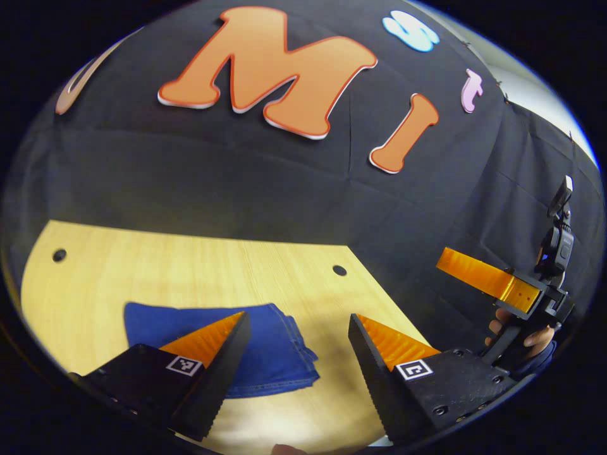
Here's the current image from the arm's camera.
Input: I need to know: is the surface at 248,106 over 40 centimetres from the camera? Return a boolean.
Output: false
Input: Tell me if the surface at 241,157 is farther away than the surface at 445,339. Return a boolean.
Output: false
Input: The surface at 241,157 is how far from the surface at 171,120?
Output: 17.9 centimetres
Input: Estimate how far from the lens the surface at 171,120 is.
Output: 25.8 centimetres
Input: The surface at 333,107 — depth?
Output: 34.3 centimetres
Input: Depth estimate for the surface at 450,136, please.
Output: 35.2 centimetres
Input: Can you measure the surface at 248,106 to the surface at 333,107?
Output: 17.0 centimetres
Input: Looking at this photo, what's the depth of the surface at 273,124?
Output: 34.5 centimetres
